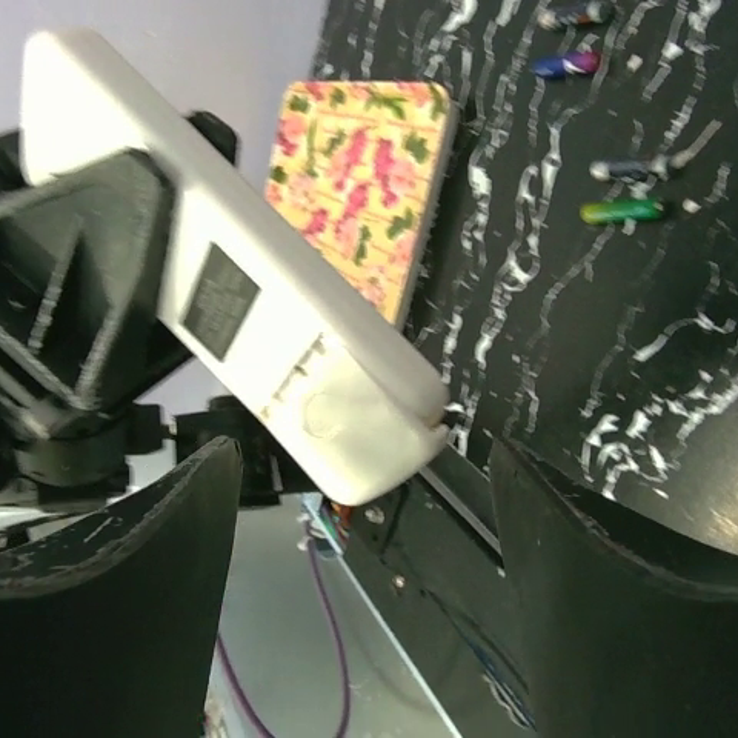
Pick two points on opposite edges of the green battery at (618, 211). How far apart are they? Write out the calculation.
Real size ≈ 4.4 cm
Endpoints: (582, 214), (664, 208)
Size in the image = sqrt((664 - 582)^2 + (214 - 208)^2) = 82 px
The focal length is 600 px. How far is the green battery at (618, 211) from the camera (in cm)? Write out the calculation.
Distance = focal length * real size / size in the image = 600 * 4.4 / 82 = 32.2 cm
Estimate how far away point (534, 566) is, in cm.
11.0
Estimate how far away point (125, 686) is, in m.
0.08
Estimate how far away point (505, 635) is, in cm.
38.0
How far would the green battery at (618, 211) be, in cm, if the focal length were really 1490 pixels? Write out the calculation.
Distance = focal length * real size / size in the image = 1490 * 4.4 / 82 = 80.0 cm
